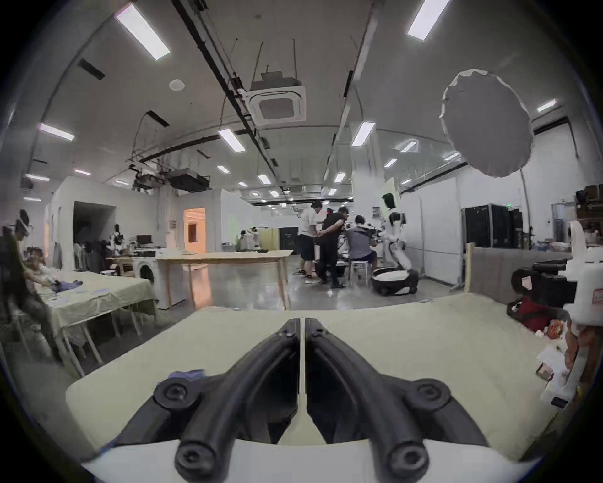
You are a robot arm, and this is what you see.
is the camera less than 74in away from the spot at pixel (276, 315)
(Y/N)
Y.
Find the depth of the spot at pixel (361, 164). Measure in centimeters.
575
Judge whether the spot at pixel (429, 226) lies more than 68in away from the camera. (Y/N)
Y.
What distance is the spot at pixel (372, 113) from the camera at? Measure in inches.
188
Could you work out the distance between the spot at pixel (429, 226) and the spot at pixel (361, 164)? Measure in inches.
152
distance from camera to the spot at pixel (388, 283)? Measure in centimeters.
232
